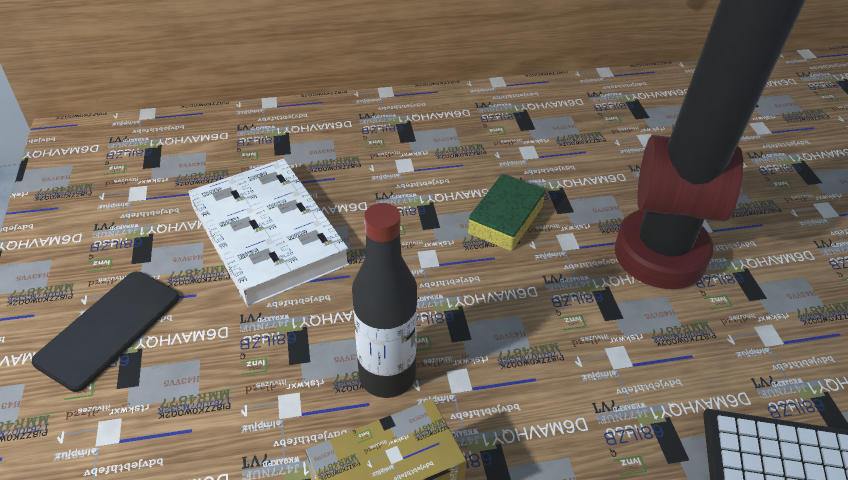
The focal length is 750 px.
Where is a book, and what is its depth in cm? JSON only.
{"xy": [268, 231], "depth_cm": 89.0}
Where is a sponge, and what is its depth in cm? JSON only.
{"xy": [506, 211], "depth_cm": 91.9}
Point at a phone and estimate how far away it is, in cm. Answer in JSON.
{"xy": [105, 331], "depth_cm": 80.9}
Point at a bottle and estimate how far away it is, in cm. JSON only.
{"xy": [385, 308], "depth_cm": 66.6}
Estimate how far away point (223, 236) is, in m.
0.883
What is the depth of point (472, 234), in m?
0.929
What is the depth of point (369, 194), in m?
0.982
